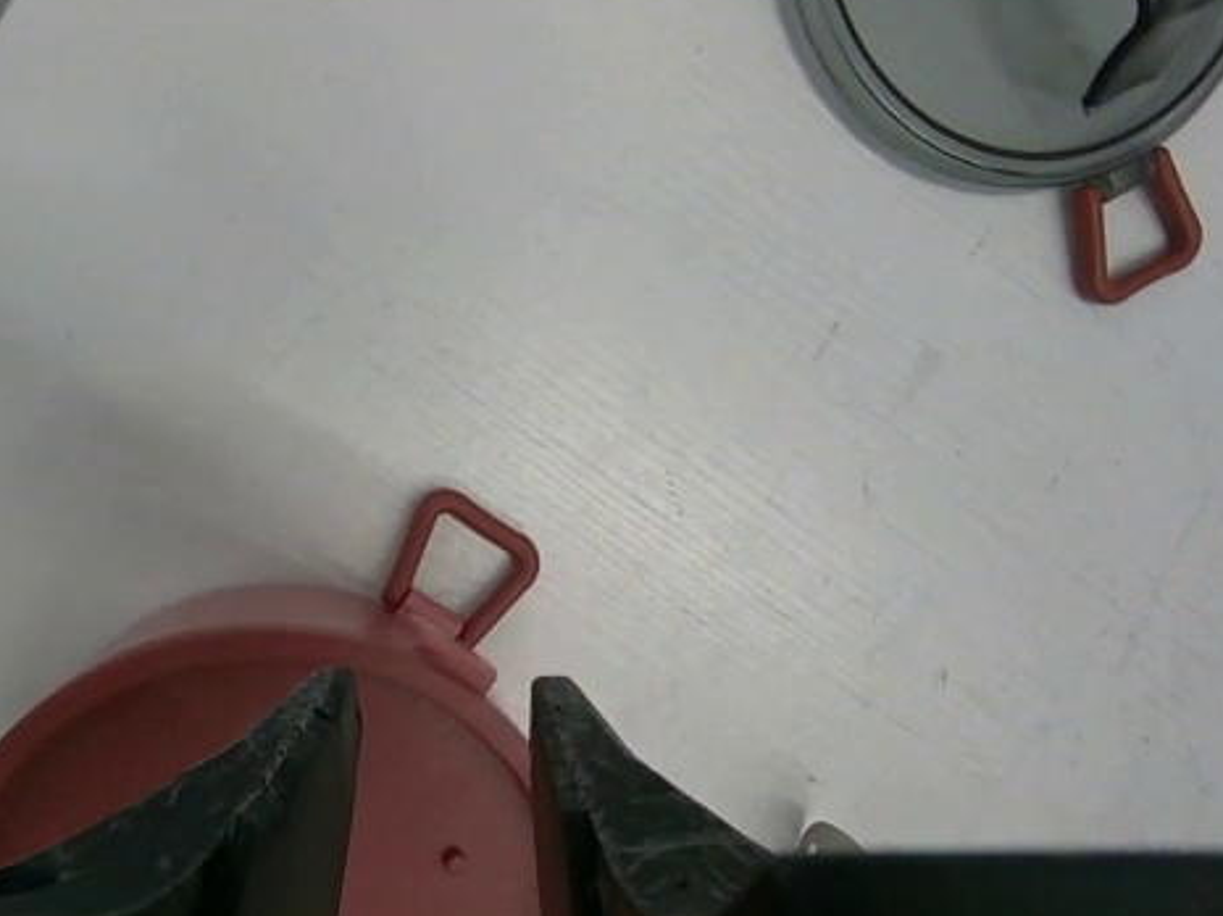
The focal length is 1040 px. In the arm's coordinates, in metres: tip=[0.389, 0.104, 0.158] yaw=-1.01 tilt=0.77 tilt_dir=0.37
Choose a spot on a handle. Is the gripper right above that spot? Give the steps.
Handle: at (1155, 175)
Spot straight below the gripper: (374, 572)
Error right in the image ≈ 0.227 m
Error up in the image ≈ 0.113 m
Image right, in the arm's axes = (cos(yaw), sin(yaw)) = (cos(-1.01), sin(-1.01)) = (0.532, -0.847)
Image up, in the arm's axes = (-sin(yaw), cos(yaw)) = (0.847, 0.532)
Move = error right · image right + error up · image up = 0.227 · (0.532, -0.847) + 0.113 · (0.847, 0.532) = (0.216, -0.132) m
New position = tip + move = (0.389, 0.104) + (0.216, -0.132) = (0.605, -0.028) m
Length of the move = √(0.216² + (-0.132)²) = 0.253 m
Lined up (within 0.02 m)? 0.253 ≥ 0.02, so no
